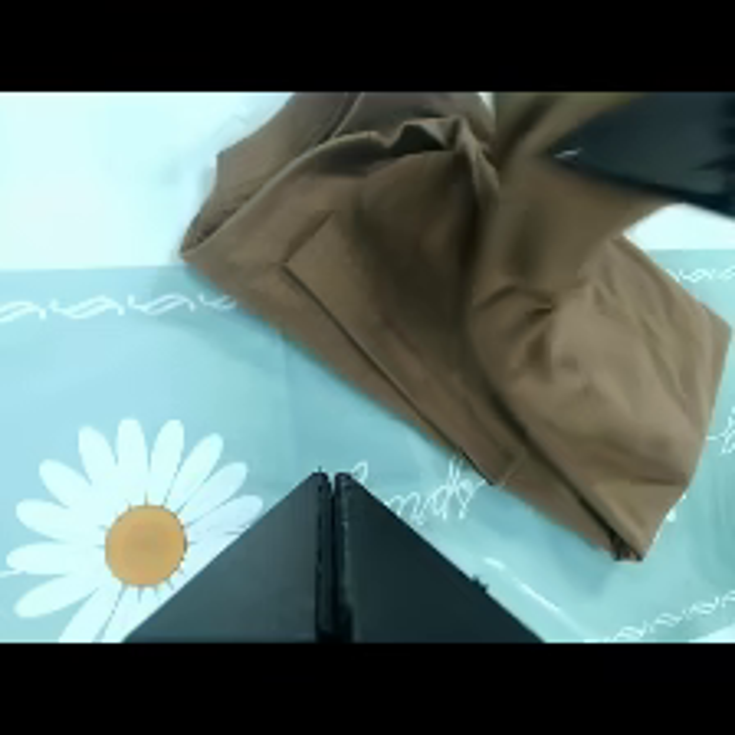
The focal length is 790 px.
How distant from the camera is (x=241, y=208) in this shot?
0.39m

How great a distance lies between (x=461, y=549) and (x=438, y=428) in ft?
0.23

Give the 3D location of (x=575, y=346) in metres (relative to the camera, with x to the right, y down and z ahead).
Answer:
(0.131, -0.019, 0.442)

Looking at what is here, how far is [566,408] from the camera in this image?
0.44m

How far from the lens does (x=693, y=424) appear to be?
50.3 cm

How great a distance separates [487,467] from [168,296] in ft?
0.66

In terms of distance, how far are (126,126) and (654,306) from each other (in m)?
0.34

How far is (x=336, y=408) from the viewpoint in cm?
41.5

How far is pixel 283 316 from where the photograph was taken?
39.8cm

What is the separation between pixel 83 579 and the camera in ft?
1.15

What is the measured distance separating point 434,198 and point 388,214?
0.091 ft

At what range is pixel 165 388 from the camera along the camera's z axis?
1.228 feet

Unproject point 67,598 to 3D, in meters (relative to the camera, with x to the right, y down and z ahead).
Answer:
(-0.121, 0.096, 0.346)

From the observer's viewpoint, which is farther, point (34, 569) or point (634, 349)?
point (634, 349)

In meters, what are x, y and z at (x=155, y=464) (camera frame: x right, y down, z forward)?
(-0.087, 0.039, 0.368)

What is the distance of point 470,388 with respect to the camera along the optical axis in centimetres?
44.2

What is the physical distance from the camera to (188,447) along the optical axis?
1.235ft

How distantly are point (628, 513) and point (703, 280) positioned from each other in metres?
0.19

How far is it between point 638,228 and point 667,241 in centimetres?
2.8
